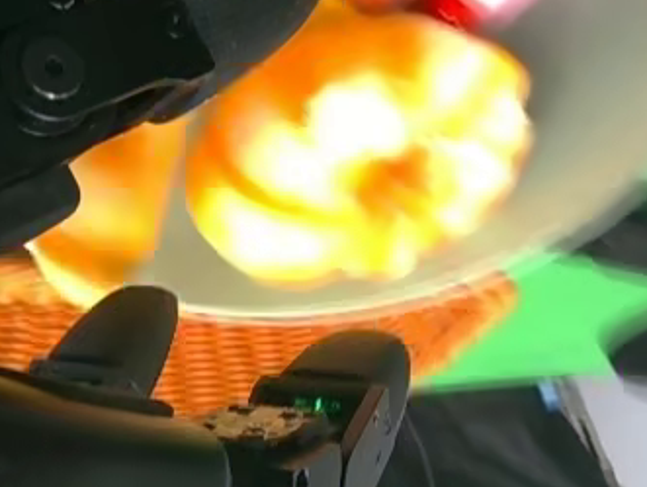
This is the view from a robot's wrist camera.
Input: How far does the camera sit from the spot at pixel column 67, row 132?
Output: Looks like 0.08 m.
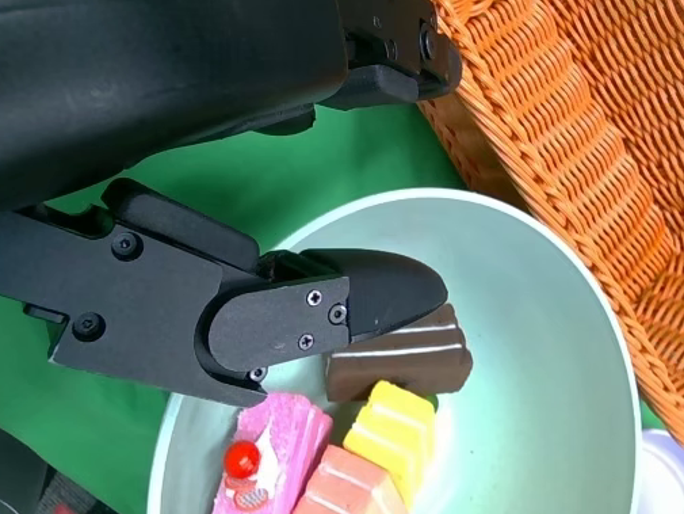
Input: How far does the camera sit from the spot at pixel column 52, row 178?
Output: Looks like 0.07 m.
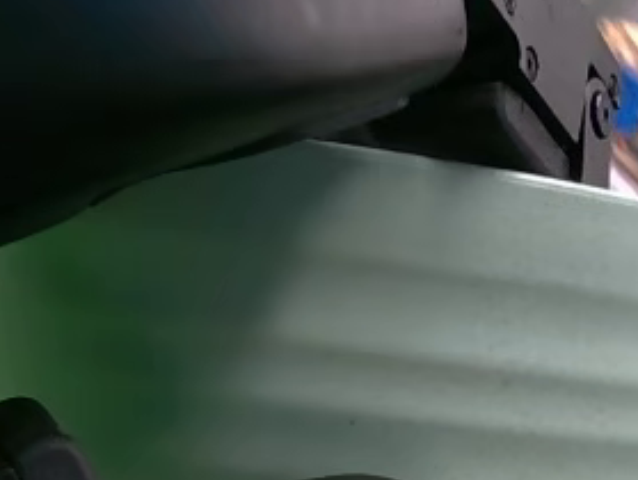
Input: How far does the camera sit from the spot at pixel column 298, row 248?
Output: Looks like 0.10 m.
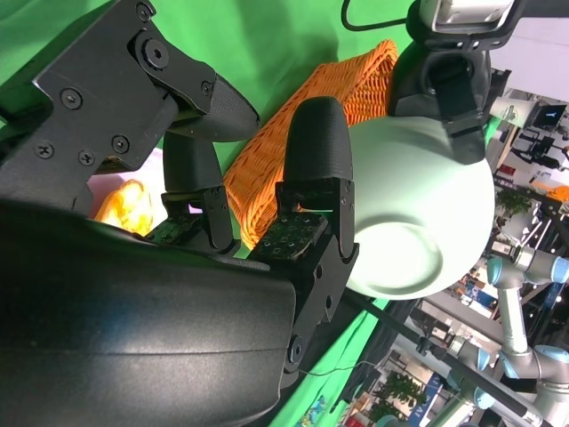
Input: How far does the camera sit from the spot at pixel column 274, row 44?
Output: Looks like 0.38 m.
